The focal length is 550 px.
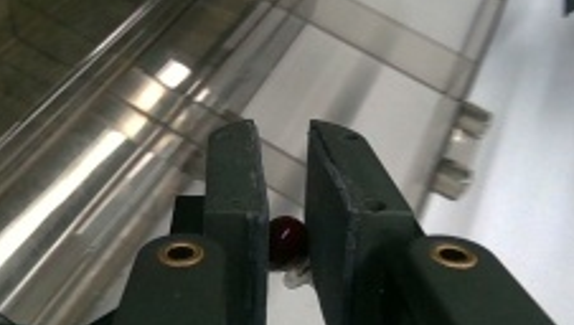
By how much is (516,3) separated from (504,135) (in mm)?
115

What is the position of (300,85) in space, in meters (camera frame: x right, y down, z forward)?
(0.006, -0.040, 0.284)

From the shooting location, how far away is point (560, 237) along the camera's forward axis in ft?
0.860

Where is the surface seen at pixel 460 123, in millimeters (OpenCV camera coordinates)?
(51, -12, 169)

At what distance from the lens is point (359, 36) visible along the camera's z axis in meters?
0.313

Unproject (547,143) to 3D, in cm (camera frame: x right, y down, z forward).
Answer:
(13.1, -1.0, 29.4)

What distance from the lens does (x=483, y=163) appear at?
0.278 meters

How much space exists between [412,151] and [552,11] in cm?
16.4

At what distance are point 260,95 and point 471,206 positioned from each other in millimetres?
112

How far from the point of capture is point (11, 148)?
11.1 centimetres

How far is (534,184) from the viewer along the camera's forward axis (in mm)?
277

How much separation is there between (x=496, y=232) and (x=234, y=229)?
0.674 feet

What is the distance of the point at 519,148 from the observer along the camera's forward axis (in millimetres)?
288

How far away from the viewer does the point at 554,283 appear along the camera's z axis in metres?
0.248

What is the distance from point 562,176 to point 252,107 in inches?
6.11

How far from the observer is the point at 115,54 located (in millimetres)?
132

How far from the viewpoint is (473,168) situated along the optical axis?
275mm
